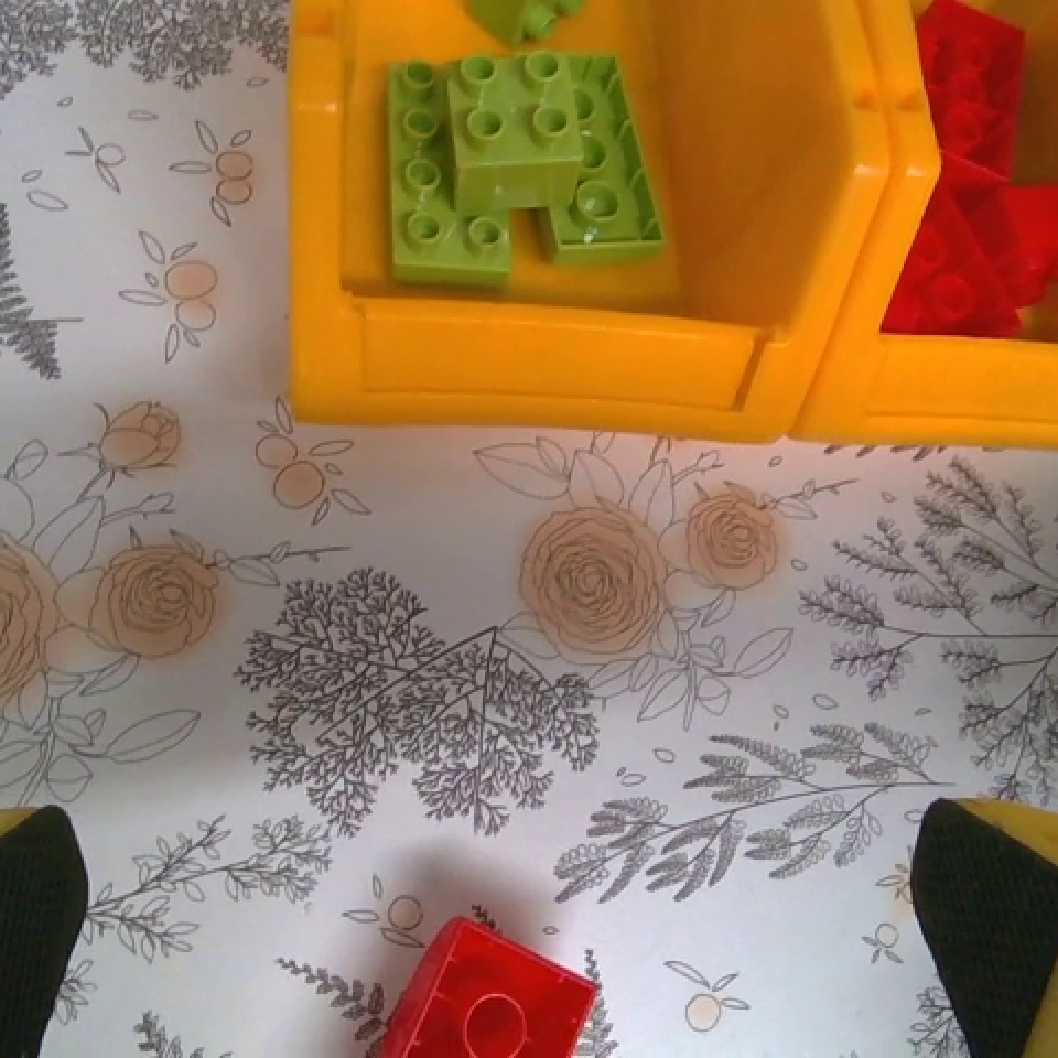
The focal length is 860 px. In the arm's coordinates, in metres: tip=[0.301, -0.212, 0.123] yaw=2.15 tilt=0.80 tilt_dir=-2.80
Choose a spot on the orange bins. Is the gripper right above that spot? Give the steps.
Orange bins: at (538, 364)
Going straight down, the gripper lands at: (383, 828)
Offset right in the image ≈ 0.027 m
Offset up in the image ≈ 0.097 m
Image right, in the arm's axes = (cos(yaw), sin(yaw)) = (cos(2.15), sin(2.15)) = (-0.547, 0.837)
Image up, in the arm's axes = (-sin(yaw), cos(yaw)) = (-0.837, -0.547)
Move = offset right · image right + offset up · image up = 0.027 · (-0.547, 0.837) + 0.097 · (-0.837, -0.547) = (-0.096, -0.030) m
Target = tip + move = (0.301, -0.212) + (-0.096, -0.030) = (0.205, -0.242) m
Distance to move = √((-0.096)² + (-0.030)²) = 0.101 m
Lined up (within 0.02 m)? 0.101 ≥ 0.02, so no
